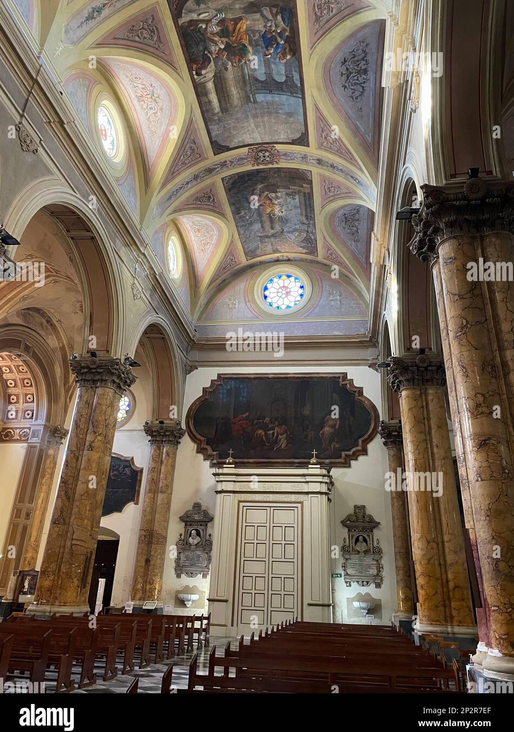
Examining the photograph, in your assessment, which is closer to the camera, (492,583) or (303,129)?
(492,583)

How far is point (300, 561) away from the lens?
47.7 feet

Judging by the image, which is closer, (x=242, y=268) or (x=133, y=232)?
(x=133, y=232)

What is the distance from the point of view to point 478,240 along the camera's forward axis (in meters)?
6.55

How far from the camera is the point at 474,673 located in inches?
198

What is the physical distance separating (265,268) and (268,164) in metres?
5.61

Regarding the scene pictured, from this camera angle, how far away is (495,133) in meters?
6.97

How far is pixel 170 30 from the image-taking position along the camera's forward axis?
36.5ft

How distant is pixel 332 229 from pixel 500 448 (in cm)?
1284

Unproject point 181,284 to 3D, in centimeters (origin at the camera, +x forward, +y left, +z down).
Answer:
(1847, 281, -302)

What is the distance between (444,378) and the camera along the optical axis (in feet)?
36.0

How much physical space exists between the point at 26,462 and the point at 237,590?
9.43m

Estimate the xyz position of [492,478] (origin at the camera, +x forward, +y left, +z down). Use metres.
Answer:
(5.44, -2.57, 1.23)

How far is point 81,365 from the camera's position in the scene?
12.3 m

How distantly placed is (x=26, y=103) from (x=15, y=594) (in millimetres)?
14440

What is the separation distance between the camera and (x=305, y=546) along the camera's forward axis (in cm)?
1463

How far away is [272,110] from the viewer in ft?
44.0

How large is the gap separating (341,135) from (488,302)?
823cm

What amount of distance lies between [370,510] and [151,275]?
394 inches

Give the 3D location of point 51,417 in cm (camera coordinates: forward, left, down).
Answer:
(1923, 792, 201)
